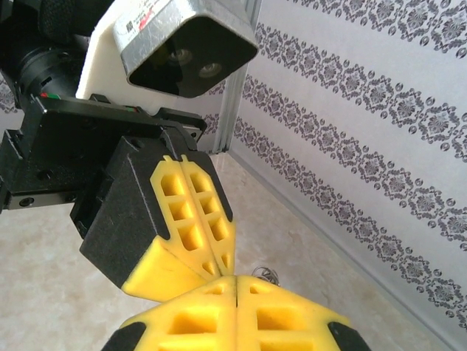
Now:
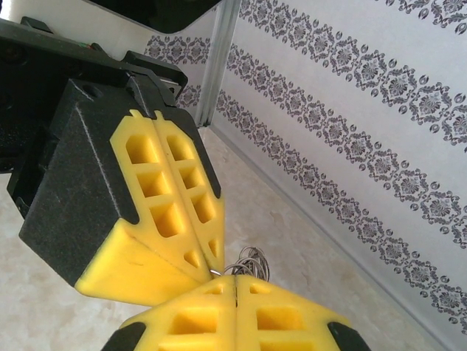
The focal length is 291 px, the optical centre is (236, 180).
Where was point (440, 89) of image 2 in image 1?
[446, 109]
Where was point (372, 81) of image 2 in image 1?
[381, 104]
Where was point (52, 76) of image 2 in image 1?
[113, 132]
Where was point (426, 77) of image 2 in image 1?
[432, 98]
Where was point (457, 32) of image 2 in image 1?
[457, 57]
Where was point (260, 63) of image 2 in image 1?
[273, 91]
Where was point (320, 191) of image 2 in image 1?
[337, 211]
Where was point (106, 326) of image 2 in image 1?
hidden
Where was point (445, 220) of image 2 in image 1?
[465, 237]
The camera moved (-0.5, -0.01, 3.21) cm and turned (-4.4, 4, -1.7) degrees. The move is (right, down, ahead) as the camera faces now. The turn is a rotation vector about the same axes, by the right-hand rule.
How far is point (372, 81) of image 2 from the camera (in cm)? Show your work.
In image 1: (381, 104)
Lens distortion: small
Corrected for the turn = (381, 104) rotated by (4.4, -4, 1.7) degrees = (362, 87)
Parallax in x = 362 - 372 = -10 px
Pixels from centre = 362 - 236 = 126 px
Depth = (focal length * move right - pixels from centre * move ahead) / parallax = (291 * (-0.5) - 126 * 3.21) / (-10) = (-145.5 - 404.46) / (-10) = -549.96 / (-10) = 55.0 cm
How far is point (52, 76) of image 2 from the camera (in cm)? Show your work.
In image 1: (113, 132)
Lens distortion: small
Corrected for the turn = (113, 132) rotated by (4.4, -4, 1.7) degrees = (88, 103)
Parallax in x = 88 - 52 = 36 px
Pixels from centre = 88 - 236 = -148 px
Depth = (focal length * move right - pixels from centre * move ahead) / parallax = (291 * (-0.5) - (-148) * 3.21) / 36 = (-145.5 - (-475.08)) / 36 = 329.58 / 36 = 9.2 cm
